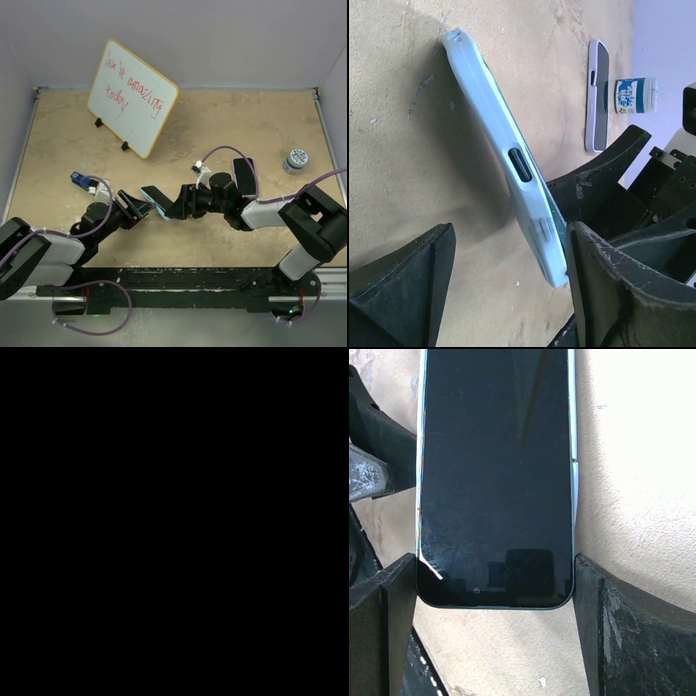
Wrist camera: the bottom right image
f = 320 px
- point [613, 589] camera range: 10 centimeters.
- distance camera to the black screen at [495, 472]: 14 centimeters.
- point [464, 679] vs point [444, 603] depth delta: 9 centimeters.
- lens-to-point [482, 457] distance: 14 centimeters.
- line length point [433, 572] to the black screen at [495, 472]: 5 centimeters.
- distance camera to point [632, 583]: 15 centimeters.
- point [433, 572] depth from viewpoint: 14 centimeters.
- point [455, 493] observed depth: 14 centimeters.
